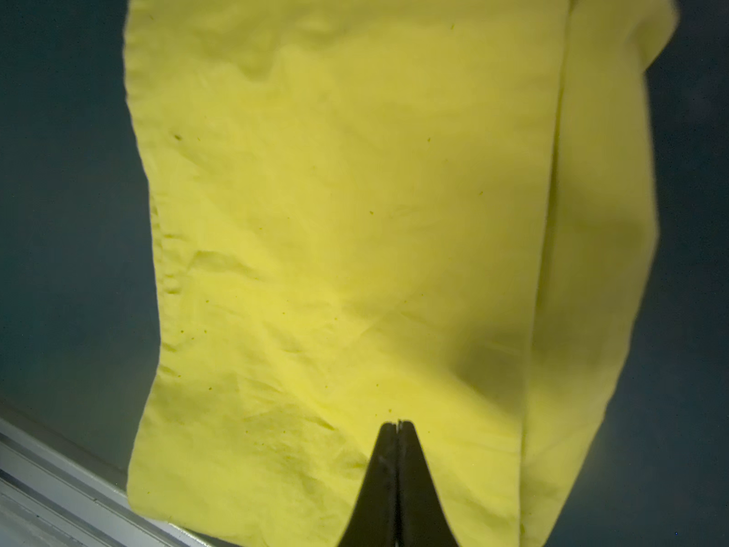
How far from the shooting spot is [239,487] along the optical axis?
0.586 ft

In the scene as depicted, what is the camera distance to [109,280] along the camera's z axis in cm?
22.0

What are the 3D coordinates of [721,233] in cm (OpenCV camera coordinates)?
(17.1, -1.8, 13.4)

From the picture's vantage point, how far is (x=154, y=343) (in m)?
0.22

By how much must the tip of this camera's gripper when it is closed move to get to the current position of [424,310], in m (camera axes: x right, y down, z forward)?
(0.016, -0.035, 0.044)

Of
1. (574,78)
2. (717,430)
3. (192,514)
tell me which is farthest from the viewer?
(192,514)

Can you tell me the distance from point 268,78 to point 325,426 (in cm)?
16.0

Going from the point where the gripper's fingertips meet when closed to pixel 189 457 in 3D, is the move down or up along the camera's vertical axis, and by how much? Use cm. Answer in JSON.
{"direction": "down", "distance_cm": 5.0}

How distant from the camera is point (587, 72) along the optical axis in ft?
0.37

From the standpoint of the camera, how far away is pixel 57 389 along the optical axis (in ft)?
0.82

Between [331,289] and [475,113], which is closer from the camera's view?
[475,113]

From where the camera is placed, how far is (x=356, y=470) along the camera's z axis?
0.16m

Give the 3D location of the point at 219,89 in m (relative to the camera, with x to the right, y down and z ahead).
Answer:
(-0.070, -0.083, 0.154)

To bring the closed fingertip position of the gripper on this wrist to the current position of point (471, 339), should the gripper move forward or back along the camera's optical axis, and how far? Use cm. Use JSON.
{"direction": "forward", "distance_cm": 4.3}

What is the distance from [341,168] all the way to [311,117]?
25 millimetres

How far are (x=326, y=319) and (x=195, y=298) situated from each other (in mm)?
79

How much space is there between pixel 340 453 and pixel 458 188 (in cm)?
13.6

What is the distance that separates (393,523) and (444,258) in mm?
93

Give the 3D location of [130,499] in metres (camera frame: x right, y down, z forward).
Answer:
(-0.142, 0.129, 0.200)

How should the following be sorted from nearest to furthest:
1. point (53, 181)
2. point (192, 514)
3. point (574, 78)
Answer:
point (574, 78), point (192, 514), point (53, 181)

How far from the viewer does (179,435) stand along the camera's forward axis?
0.19 metres

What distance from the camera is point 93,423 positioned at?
0.24 meters

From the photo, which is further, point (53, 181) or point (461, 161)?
point (53, 181)

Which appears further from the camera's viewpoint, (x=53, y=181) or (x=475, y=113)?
(x=53, y=181)

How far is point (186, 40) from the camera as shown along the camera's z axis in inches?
6.19

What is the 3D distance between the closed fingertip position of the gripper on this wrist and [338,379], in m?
0.07
